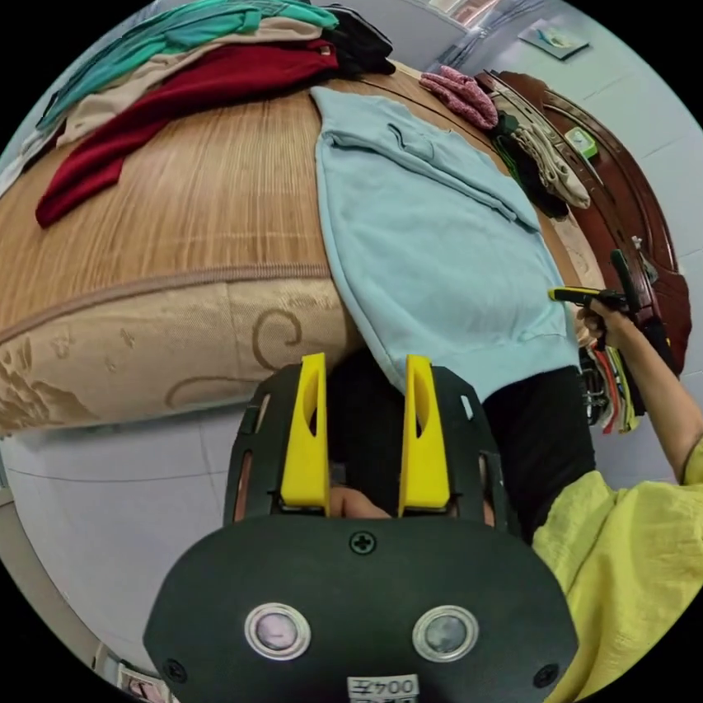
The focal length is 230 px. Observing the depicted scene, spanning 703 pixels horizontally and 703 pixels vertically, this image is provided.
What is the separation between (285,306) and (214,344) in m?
0.075

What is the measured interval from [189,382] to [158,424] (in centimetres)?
59.6

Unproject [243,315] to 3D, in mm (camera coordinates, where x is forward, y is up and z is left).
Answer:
(194, 33, 96)

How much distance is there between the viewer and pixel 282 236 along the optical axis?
0.698 ft

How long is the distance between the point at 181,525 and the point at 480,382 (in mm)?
904

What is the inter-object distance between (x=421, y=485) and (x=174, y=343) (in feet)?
0.721

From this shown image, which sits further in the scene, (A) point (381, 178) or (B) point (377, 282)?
(A) point (381, 178)

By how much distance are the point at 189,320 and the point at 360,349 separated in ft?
0.624

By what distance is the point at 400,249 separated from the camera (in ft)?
0.882

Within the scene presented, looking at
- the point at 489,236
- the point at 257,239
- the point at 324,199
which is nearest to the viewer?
the point at 257,239

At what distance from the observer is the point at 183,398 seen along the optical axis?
0.228 m

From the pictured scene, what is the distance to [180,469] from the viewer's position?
1.811ft

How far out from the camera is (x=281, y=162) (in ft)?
0.779

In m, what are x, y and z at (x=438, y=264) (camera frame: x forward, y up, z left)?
(0.289, 0.119, -0.117)

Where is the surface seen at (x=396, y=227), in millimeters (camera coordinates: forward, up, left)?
(277, 163, -57)

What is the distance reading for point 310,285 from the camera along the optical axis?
0.214 metres

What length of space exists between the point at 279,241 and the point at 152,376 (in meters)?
0.185

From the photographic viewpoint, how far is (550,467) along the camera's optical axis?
266 millimetres

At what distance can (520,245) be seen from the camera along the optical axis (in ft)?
1.445

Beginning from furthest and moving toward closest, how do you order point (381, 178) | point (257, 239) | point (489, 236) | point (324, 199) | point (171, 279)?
point (489, 236) → point (381, 178) → point (324, 199) → point (257, 239) → point (171, 279)

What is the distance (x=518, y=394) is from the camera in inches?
14.97
